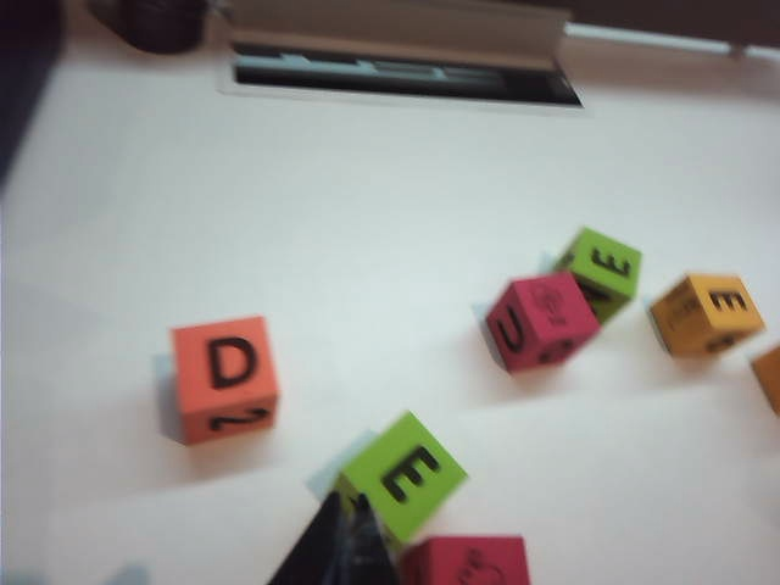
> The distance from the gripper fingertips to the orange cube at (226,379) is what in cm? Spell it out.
twenty-two centimetres
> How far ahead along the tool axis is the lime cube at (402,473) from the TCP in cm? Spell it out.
fourteen centimetres
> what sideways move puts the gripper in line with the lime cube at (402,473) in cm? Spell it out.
one centimetre to the right
